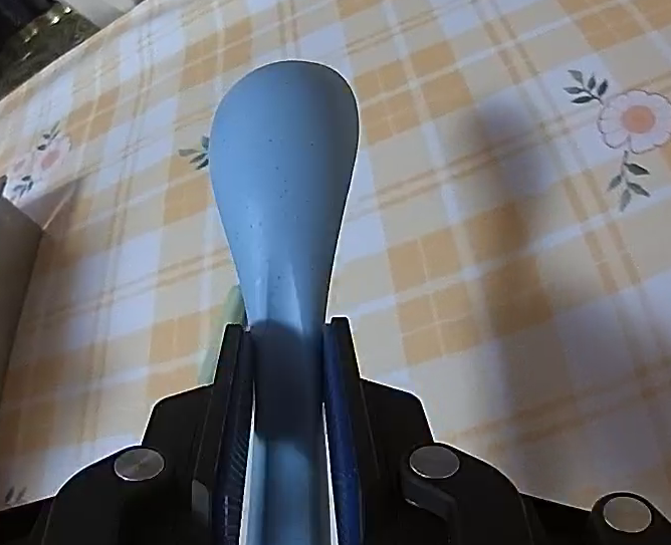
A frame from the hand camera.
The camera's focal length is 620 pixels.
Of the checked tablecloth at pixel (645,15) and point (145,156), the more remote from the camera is point (145,156).
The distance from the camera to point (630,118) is 20.5 centimetres.
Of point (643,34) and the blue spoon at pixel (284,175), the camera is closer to the blue spoon at pixel (284,175).
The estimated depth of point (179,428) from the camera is 8.9 centimetres.
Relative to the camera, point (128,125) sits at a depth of 35.7 centimetres.
